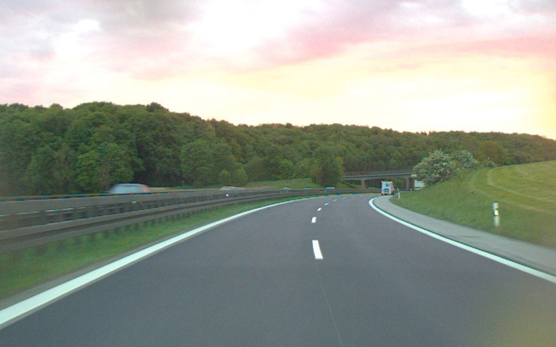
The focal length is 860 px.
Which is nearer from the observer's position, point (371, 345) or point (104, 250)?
point (371, 345)

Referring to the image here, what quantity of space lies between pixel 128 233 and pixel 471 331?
1516cm

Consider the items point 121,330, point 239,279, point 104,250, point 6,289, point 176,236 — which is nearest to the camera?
point 121,330

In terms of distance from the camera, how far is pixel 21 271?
1352 cm

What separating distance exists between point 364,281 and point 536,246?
10.1m

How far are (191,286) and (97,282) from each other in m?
1.50

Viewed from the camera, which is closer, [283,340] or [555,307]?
[283,340]

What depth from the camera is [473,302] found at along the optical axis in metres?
11.3

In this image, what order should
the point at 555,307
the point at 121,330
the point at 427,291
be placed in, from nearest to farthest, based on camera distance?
1. the point at 121,330
2. the point at 555,307
3. the point at 427,291

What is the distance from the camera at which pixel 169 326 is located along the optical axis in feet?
30.5

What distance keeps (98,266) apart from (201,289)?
371cm

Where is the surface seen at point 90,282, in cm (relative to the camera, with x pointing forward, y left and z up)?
(1319, 284, -159)

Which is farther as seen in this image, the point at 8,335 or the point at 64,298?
the point at 64,298

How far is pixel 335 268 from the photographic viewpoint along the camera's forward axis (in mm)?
15811

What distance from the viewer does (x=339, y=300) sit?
454 inches

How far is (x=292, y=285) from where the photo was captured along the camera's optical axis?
13.1m

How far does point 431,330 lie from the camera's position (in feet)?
30.0

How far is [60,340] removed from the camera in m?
8.46

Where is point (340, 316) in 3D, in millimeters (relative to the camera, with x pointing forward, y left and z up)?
(10111, -741, -1615)

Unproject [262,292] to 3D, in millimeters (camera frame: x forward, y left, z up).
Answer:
(12345, 225, -1635)

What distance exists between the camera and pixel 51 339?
850 centimetres

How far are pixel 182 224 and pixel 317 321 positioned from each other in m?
21.0

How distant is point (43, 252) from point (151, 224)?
12.2 m
